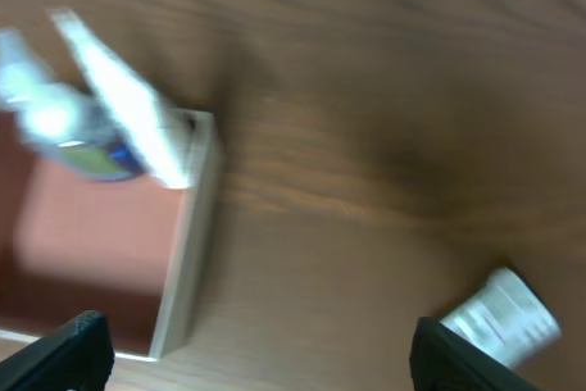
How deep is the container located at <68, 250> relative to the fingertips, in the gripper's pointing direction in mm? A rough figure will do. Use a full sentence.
The container located at <68, 250> lies ahead of the gripper tips, along the gripper axis, by 269 mm.
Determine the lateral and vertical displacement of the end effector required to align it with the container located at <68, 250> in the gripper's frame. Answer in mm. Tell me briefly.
Move 182 mm left and 142 mm down.
